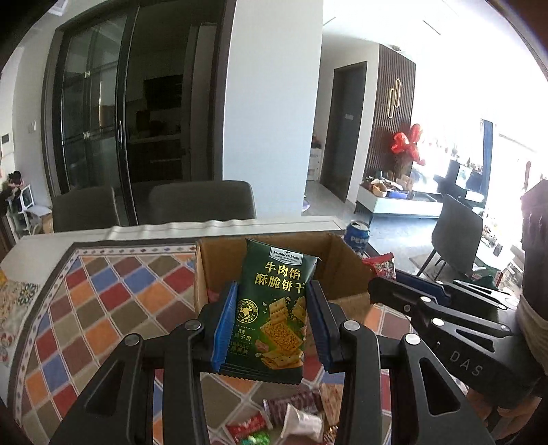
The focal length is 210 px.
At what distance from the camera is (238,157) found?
128.0cm

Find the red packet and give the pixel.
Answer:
(383, 265)

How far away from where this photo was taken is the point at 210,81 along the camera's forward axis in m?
1.074

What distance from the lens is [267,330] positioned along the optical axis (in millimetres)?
103

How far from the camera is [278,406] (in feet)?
0.713

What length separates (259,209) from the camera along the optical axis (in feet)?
4.955

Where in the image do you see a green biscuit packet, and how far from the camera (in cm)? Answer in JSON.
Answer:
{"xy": [274, 301], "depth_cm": 11.1}

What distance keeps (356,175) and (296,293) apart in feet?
9.098

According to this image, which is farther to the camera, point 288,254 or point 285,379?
point 288,254

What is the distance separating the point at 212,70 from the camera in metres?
1.011

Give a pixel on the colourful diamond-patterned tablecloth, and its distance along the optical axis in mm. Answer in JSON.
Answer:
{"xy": [102, 301], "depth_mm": 325}

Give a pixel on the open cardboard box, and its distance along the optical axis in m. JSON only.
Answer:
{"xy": [342, 263], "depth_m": 0.334}

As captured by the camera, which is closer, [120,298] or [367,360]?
[367,360]

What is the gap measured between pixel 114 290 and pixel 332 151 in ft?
11.560

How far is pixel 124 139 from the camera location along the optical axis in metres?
1.097

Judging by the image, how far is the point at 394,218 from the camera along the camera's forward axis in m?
2.567

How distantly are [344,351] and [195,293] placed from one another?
183mm

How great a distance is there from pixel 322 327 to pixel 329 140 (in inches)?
142.10

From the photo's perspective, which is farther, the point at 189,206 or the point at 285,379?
the point at 189,206

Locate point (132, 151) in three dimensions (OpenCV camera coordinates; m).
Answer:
(-2.160, -1.262, 2.572)

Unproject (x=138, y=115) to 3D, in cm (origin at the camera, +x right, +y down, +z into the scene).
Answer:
(-209.1, -185.5, 245.0)
